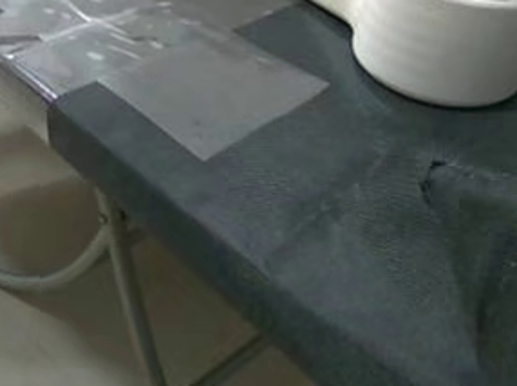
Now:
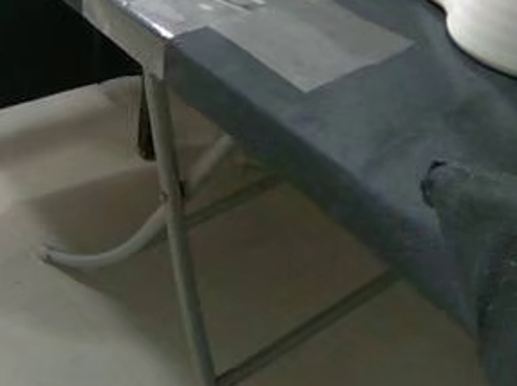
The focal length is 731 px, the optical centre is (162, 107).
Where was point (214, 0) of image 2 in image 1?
[106, 47]
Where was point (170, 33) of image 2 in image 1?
[54, 92]
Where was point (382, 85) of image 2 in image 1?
[289, 138]
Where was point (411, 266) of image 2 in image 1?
[322, 367]
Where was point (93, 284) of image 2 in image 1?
[42, 305]
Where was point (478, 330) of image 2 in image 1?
on the gripper
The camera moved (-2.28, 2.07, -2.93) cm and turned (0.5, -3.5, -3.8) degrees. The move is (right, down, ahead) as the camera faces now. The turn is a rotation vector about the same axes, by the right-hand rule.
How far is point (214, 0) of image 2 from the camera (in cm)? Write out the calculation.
Match in image 1: (106, 47)
Lens distortion: small
Without the rotation = (106, 47) rotated by (-0.5, 3.5, 3.8) degrees = (155, 51)
Shift in x = 155 - 214 = -59 px
Pixels from centre = 155 - 162 = -7 px
Depth = (focal length * move right - pixels from centre * move ahead) / shift = (731 * (-2.28) - (-7) * (-2.93)) / (-59) = (-1666.68 - 20.51) / (-59) = -1687.19 / (-59) = 28.6 cm
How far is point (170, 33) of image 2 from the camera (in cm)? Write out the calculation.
Match in image 1: (54, 92)
Lens distortion: small
Without the rotation = (54, 92) rotated by (-0.5, 3.5, 3.8) degrees = (100, 93)
Shift in x = 100 - 170 = -70 px
Pixels from centre = 100 - 162 = -62 px
Depth = (focal length * move right - pixels from centre * move ahead) / shift = (731 * (-2.28) - (-62) * (-2.93)) / (-70) = (-1666.68 - 181.66) / (-70) = -1848.34 / (-70) = 26.4 cm
